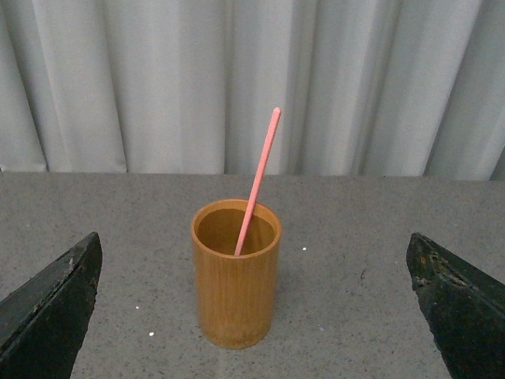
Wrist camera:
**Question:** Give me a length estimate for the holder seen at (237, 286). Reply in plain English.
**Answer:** It's about 14.9 centimetres long.

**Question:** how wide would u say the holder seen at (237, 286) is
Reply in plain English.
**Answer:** My estimate is 7.4 centimetres.

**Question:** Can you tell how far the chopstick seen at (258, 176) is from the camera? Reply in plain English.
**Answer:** It's about 36.0 centimetres away.

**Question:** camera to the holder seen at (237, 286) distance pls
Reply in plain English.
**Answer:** It's roughly 32.4 centimetres from the lens.

